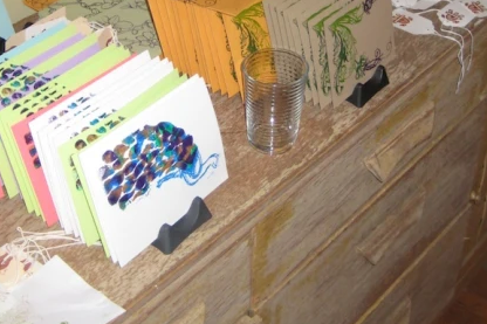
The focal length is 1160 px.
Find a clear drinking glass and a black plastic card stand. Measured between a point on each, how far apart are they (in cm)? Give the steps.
Clear drinking glass: at (274, 98), depth ≈ 120.4 cm
Black plastic card stand: at (183, 227), depth ≈ 113.4 cm
Difference in the image plane ≈ 15.3 cm
Depth difference = 120.4 − 113.4 = 7.0 cm
Total distance = √(difference in the image plane² + depth difference²) = √(15.3² + 7.0²) = 16.8 cm
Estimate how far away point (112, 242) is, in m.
1.10
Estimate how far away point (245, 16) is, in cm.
122.8
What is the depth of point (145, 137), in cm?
110.4
